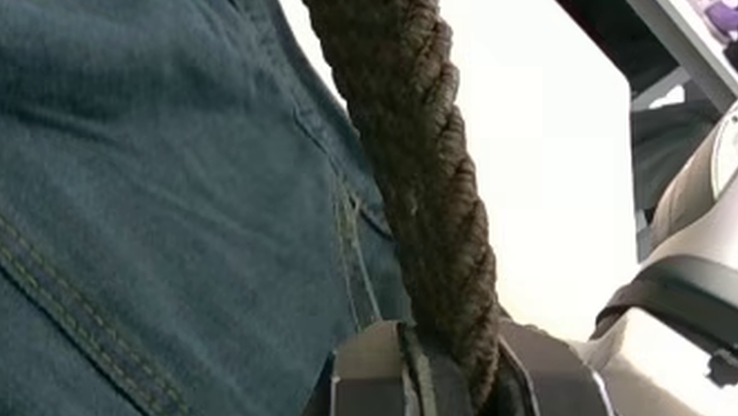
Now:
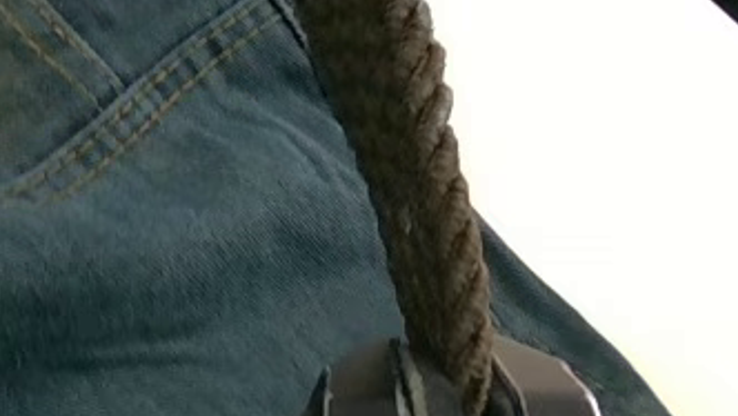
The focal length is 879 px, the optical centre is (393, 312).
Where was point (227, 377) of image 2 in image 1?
[132, 158]
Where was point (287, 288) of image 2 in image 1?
[182, 110]
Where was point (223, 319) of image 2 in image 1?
[132, 117]
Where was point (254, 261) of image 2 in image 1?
[159, 80]
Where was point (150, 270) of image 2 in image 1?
[82, 60]
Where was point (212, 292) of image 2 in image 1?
[125, 93]
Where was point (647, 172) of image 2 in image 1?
[486, 121]
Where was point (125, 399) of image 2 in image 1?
[56, 150]
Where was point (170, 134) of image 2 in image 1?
out of view
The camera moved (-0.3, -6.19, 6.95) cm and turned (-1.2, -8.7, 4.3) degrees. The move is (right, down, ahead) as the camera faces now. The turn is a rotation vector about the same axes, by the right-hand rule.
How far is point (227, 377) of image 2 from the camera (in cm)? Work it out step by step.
Match in image 1: (132, 158)
Lens distortion: small
Corrected for the turn = (132, 158) rotated by (1.2, 8.7, -4.3) degrees = (260, 159)
Shift in y = 159 - 377 = -218 px
Pixels from centre = 159 - 312 = -153 px
Depth = (focal length × move down - pixels from centre × move ahead) / shift = (879 × (-6.19) - (-153) × 6.95) / (-218) = (-5441.01 - (-1063.35)) / (-218) = -4377.66 / (-218) = 20.1 cm
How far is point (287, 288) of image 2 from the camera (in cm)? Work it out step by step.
Match in image 1: (182, 110)
Lens distortion: small
Corrected for the turn = (182, 110) rotated by (1.2, 8.7, -4.3) degrees = (304, 107)
Shift in y = 107 - 288 = -181 px
Pixels from centre = 107 - 312 = -205 px
Depth = (focal length × move down - pixels from centre × move ahead) / shift = (879 × (-6.19) - (-205) × 6.95) / (-181) = (-5441.01 - (-1424.75)) / (-181) = -4016.26 / (-181) = 22.2 cm
